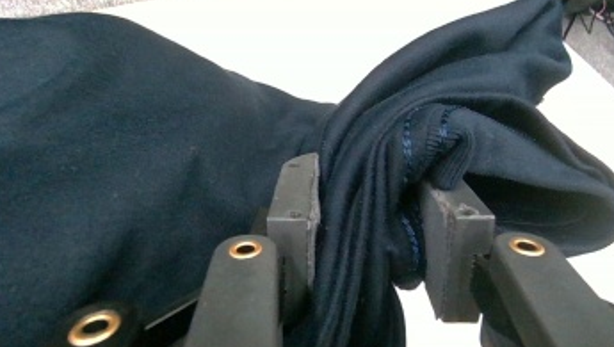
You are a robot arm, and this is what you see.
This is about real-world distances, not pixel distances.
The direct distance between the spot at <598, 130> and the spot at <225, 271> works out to 31.3cm.
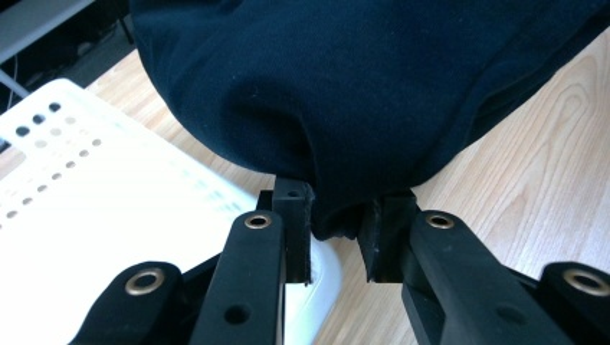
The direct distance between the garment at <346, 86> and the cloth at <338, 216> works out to 3.8cm.
